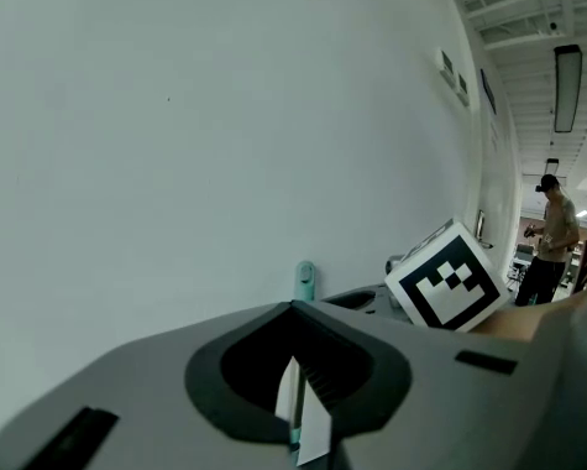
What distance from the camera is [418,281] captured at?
113mm

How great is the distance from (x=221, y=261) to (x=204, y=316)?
0.221 feet

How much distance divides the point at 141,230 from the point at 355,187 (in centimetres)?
24.9

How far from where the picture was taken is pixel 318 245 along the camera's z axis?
0.23 m

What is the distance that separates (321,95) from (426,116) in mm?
268

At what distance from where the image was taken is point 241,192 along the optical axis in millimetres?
176

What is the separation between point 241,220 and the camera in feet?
0.60

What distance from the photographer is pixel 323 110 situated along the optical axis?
0.623ft

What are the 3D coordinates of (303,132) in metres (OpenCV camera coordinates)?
(0.011, -0.113, 0.187)

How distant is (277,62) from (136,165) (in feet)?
0.59

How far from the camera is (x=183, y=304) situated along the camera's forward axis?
0.18 m

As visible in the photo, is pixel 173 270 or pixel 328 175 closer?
pixel 173 270

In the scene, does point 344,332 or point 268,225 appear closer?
point 344,332

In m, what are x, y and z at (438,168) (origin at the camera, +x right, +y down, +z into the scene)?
(0.319, -0.136, 0.332)

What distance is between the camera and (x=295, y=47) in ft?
0.51

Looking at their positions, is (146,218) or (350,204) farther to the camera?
(350,204)

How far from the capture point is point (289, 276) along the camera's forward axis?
0.736ft

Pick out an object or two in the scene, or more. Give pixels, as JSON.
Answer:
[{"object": "person", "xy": [548, 240]}]
